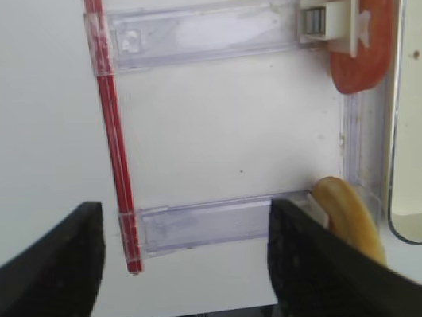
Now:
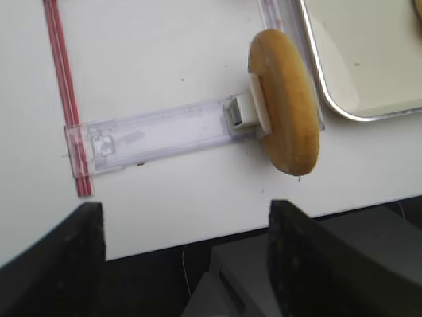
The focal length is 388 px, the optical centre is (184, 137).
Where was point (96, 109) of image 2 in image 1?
[150, 195]
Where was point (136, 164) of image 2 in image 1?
[185, 248]
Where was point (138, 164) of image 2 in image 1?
[188, 248]
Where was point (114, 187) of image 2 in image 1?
[162, 265]
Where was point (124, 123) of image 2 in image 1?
[177, 211]
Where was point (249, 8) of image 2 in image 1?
[328, 101]
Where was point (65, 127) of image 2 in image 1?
[118, 210]
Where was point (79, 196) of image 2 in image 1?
[130, 271]
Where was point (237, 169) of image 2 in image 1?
hidden
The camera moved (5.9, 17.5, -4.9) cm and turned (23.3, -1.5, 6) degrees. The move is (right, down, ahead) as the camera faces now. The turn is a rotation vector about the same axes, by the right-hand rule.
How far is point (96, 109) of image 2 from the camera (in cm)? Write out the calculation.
Same point in image 1: (150, 195)
Lens distortion: small
With the camera's turn undone = (150, 195) rotated by (-23.3, 1.5, -6) degrees = (172, 380)
Parallax in y = 380 - 109 = 271 px
Pixels from centre = 380 - 137 = 243 px
Depth = (focal length * move down - pixels from centre * move ahead) / parallax = (388 * 17.5 - 243 * (-4.9)) / 271 = (6790 - (-1190.7)) / 271 = 7980.7 / 271 = 29.4 cm
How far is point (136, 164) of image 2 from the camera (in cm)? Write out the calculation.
Same point in image 1: (185, 248)
Lens distortion: small
With the camera's turn undone = (185, 248) rotated by (-23.3, 1.5, -6) degrees = (221, 452)
Parallax in y = 452 - 164 = 288 px
Pixels from centre = 452 - 137 = 315 px
Depth = (focal length * move down - pixels from centre * move ahead) / parallax = (388 * 17.5 - 315 * (-4.9)) / 288 = (6790 - (-1543.5)) / 288 = 8333.5 / 288 = 28.9 cm
